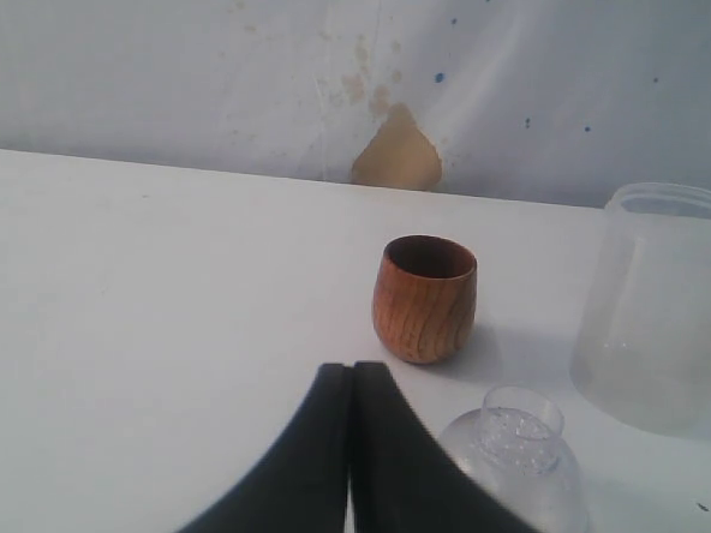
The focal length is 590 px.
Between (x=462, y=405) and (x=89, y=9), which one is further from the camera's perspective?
(x=89, y=9)

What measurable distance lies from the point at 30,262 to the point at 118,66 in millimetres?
311

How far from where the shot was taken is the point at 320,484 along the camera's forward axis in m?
0.075

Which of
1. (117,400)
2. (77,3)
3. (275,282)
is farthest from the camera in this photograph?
(77,3)

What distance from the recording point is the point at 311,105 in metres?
0.729

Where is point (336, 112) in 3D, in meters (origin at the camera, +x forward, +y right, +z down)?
(0.732, -0.023, -0.193)

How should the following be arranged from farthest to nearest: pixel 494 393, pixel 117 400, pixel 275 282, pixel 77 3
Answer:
pixel 77 3, pixel 275 282, pixel 117 400, pixel 494 393

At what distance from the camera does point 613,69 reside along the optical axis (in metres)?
0.691

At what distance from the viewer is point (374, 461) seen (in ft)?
0.270

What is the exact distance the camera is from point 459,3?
2.182 ft

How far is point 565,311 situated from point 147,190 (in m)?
0.471

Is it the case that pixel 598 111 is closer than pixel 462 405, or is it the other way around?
pixel 462 405

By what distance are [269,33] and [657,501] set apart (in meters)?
0.598

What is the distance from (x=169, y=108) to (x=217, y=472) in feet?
1.751

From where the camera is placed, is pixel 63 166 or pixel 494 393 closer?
pixel 494 393

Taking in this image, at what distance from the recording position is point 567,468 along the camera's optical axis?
1.143 ft

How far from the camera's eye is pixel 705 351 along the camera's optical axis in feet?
1.201

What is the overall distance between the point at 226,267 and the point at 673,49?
55.6 centimetres

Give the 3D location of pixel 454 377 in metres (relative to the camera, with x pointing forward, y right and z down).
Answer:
(0.428, 0.070, 0.079)

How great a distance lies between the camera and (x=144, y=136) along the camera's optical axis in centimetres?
76.1

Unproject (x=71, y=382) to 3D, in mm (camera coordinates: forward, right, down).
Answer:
(395, -188, 76)

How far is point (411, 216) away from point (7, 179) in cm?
46.8

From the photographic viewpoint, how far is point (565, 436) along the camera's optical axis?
38.8 centimetres
